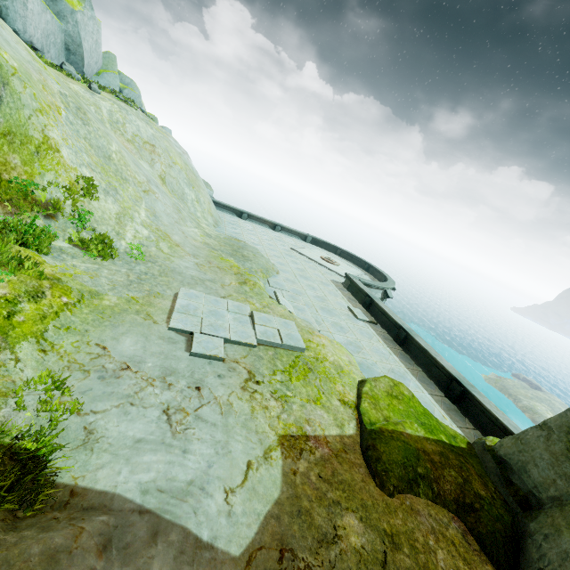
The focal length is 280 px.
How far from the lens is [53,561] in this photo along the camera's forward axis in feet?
8.37

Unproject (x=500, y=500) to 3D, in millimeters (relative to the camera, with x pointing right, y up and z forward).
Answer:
(4605, -4605, 6102)

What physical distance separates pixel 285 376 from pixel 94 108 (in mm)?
17750

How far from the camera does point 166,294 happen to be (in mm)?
8789

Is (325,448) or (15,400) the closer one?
(15,400)

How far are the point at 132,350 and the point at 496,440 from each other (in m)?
9.53

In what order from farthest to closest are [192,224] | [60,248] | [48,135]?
1. [192,224]
2. [48,135]
3. [60,248]

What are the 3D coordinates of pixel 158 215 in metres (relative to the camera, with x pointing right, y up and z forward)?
(-6.02, 3.31, 13.51)

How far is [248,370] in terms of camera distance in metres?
7.09

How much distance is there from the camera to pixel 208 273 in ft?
38.1

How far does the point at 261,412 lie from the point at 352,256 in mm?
26922

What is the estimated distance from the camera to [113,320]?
22.3 ft

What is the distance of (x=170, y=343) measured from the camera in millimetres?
6910

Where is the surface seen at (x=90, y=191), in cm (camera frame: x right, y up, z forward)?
(-680, 328, 996)

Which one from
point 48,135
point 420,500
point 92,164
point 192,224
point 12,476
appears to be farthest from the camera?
point 192,224

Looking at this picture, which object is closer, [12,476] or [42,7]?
[12,476]

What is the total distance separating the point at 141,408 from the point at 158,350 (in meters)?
1.63

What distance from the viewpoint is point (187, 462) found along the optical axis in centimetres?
448

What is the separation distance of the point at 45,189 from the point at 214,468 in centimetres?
972

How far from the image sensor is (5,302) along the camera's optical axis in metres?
5.23

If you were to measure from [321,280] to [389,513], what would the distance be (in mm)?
15329

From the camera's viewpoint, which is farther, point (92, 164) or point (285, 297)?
point (285, 297)

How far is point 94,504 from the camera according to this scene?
11.7 ft
